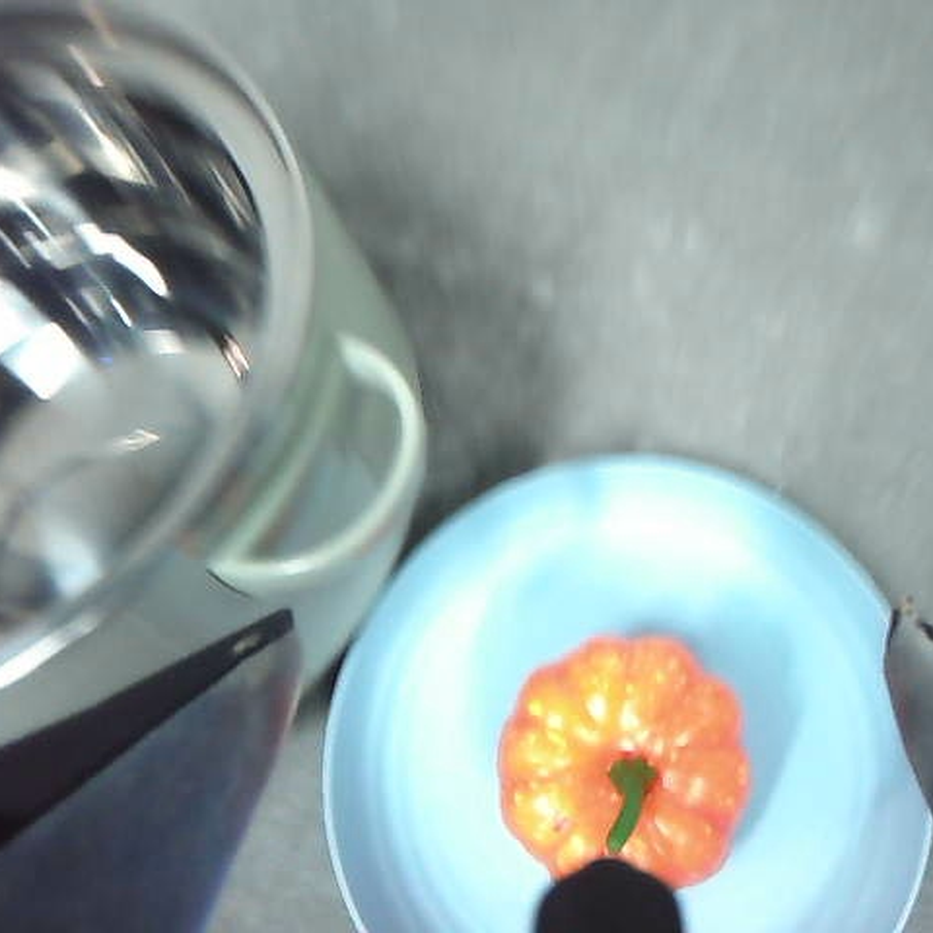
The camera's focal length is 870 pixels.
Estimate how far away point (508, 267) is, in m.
0.40
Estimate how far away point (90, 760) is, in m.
0.08
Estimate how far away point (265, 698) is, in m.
0.11
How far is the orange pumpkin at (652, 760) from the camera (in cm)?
25.7
